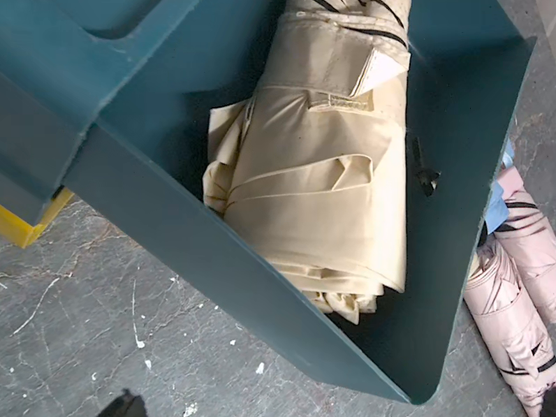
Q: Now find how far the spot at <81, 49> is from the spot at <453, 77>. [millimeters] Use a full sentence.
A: The spot at <453, 77> and the spot at <81, 49> sit about 218 millimeters from each other.
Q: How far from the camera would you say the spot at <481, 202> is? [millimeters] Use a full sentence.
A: The depth at the spot at <481, 202> is 175 millimeters.
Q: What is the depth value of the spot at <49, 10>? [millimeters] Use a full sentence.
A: Measured from the camera, the spot at <49, 10> is 100 millimeters away.
